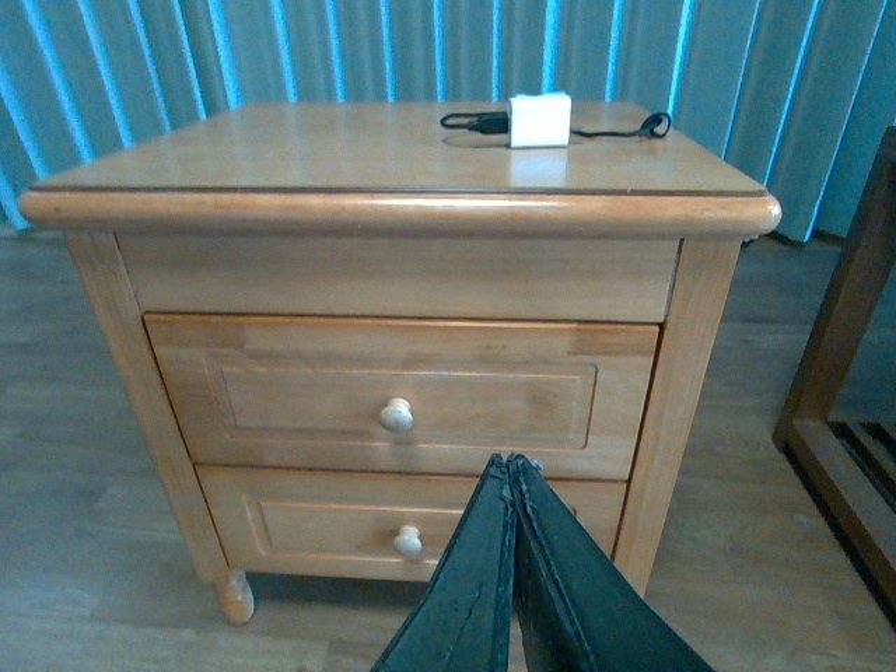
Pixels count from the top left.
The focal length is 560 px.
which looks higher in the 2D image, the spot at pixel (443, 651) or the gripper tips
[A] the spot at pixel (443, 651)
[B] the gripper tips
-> B
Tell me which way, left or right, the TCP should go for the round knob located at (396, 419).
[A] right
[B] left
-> B
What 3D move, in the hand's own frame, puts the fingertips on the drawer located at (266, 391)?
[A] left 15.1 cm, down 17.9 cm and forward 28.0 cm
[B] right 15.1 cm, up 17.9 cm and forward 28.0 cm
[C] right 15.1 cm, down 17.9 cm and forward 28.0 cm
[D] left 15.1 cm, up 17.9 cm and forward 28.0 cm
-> A
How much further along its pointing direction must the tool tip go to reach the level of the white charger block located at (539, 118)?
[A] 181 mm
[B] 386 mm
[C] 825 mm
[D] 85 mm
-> B
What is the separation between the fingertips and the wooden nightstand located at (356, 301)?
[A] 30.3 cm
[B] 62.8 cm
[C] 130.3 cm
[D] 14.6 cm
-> A
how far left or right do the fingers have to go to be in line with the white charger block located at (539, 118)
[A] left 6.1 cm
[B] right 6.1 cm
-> B
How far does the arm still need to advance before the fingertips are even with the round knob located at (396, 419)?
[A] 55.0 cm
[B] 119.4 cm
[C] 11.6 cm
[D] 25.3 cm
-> D
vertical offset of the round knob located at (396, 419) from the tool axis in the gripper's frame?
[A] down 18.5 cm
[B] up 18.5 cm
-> A
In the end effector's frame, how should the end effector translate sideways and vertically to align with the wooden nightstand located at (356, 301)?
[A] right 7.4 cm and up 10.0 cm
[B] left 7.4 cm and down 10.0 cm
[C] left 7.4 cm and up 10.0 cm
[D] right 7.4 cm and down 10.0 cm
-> B
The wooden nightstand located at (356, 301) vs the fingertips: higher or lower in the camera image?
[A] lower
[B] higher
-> B
